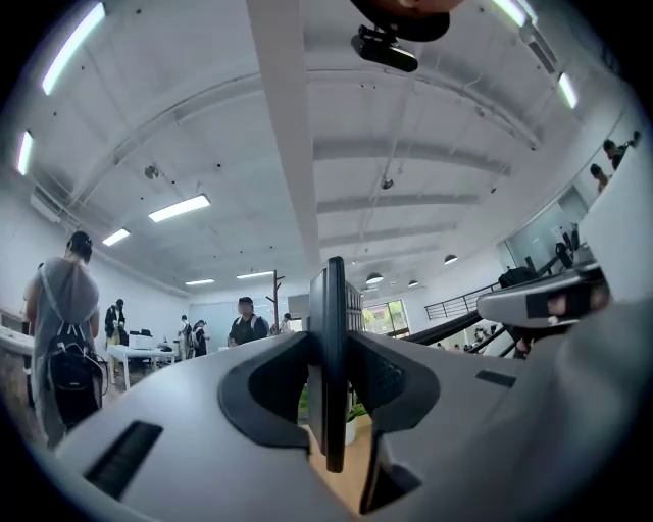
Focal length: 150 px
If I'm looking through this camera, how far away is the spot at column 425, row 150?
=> 2.46 meters or so.
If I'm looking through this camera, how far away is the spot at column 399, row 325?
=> 7.27 meters or so.
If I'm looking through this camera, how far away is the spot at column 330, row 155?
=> 2.31 meters or so.
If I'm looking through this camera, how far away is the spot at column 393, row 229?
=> 5.24 meters or so.
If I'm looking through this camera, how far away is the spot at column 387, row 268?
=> 7.34 meters or so.
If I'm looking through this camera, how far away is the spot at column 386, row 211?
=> 4.22 meters or so.
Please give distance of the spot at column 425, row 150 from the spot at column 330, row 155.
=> Close to 2.05 meters.
